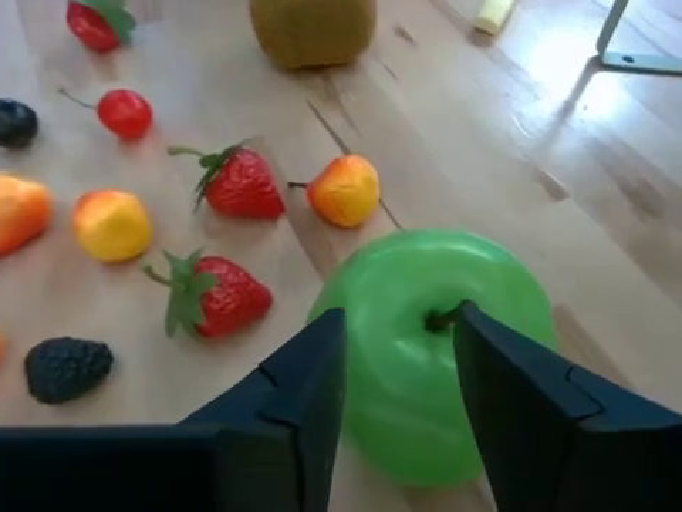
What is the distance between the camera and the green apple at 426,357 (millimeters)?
117
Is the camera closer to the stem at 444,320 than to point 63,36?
yep
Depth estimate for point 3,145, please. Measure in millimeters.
238
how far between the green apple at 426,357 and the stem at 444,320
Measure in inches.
0.4
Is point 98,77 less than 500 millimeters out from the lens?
yep
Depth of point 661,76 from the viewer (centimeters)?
27.5
